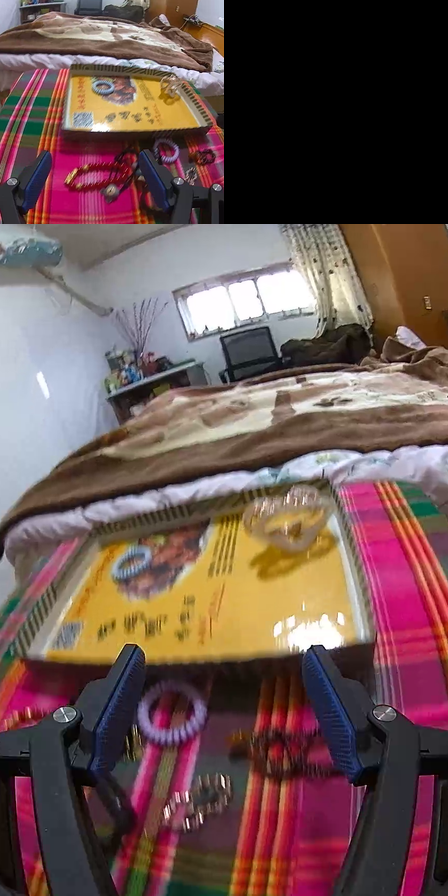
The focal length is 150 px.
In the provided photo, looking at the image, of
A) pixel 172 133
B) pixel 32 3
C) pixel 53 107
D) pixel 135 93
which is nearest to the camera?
pixel 172 133

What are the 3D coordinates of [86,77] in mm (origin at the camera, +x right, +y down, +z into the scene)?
(-68, -96, 389)

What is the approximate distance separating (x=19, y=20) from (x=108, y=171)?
2.59 m

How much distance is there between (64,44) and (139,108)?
1.862 ft

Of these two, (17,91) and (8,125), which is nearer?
(8,125)

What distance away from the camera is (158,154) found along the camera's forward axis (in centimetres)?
23.8

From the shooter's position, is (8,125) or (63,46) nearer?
(8,125)

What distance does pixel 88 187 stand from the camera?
18.3cm

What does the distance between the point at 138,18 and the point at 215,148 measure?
253.5cm

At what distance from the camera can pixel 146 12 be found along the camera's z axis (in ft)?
7.22

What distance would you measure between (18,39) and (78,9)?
6.811 feet

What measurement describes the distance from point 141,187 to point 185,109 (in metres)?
0.26

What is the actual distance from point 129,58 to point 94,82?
1.257 ft

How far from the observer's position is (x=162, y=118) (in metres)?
0.31

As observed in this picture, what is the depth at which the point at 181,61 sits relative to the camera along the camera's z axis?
84.2 centimetres

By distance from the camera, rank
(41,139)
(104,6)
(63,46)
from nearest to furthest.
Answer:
(41,139), (63,46), (104,6)

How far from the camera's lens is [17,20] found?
1.60m

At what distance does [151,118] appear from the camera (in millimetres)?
305

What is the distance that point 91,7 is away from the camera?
208.2 cm

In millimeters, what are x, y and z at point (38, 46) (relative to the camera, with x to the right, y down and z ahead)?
(-343, -318, 583)

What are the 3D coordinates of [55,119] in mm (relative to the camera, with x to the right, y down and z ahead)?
(-108, 15, 263)

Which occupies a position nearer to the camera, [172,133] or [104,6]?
[172,133]

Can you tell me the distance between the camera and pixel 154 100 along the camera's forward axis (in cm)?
35.7
